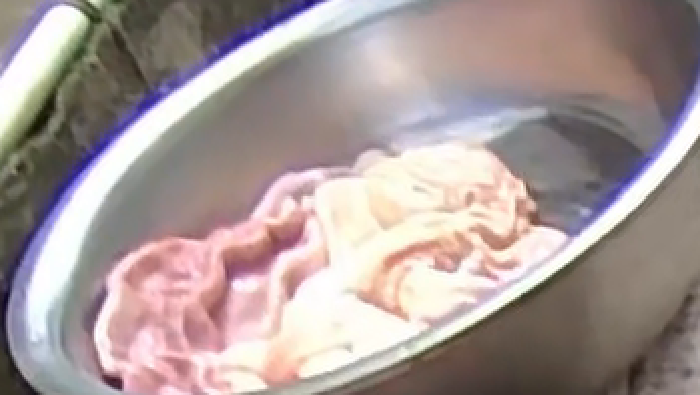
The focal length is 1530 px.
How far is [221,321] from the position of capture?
73.0cm

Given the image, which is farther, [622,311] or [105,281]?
[105,281]

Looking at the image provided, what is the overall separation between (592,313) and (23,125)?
0.314m

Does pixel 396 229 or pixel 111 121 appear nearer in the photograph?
pixel 396 229

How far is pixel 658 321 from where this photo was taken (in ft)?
2.073

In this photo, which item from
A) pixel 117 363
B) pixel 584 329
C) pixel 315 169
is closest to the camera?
pixel 584 329

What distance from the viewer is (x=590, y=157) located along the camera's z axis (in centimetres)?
74.7

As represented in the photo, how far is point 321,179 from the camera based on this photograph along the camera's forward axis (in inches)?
31.52

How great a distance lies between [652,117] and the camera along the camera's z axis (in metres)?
0.703

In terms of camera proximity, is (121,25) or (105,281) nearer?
(105,281)

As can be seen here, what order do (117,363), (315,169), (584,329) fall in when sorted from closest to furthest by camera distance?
(584,329)
(117,363)
(315,169)

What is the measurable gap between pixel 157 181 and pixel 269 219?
0.313ft

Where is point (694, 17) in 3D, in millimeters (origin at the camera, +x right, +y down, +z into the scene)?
(153, -80, 671)

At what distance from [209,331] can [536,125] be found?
19.2cm

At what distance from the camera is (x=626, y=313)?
2.003 ft

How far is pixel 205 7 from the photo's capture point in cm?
95.0

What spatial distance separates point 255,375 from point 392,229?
101 mm

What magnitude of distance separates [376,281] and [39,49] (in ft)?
0.705

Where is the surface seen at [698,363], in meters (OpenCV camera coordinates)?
(0.145, 0.069, 0.625)

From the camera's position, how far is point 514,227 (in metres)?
0.739

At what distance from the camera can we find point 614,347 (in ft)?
2.022

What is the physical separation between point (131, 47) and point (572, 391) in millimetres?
373

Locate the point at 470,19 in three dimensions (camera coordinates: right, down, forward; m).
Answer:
(0.060, -0.090, 0.771)
